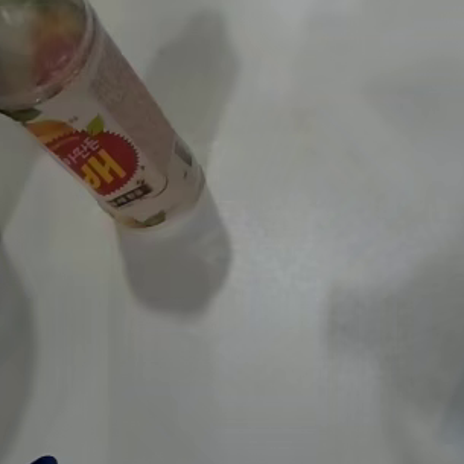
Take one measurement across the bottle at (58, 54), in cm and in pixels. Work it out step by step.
Physical size ≈ 6.0 cm
Edges: (6, 115), (95, 14)
Apparent size = sqrt((95 - 6)^2 + (115 - 14)^2) = 135 px
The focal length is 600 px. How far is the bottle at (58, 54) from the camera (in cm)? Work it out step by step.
Depth = focal length * physical size / apparent size = 600 * 6.0 / 135 = 26.7 cm
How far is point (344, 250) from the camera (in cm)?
36.2
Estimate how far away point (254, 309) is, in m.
0.363
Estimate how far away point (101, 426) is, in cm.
36.1
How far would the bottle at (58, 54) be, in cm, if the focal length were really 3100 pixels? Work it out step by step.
Depth = focal length * physical size / apparent size = 3100 * 6.0 / 135 = 137.8 cm
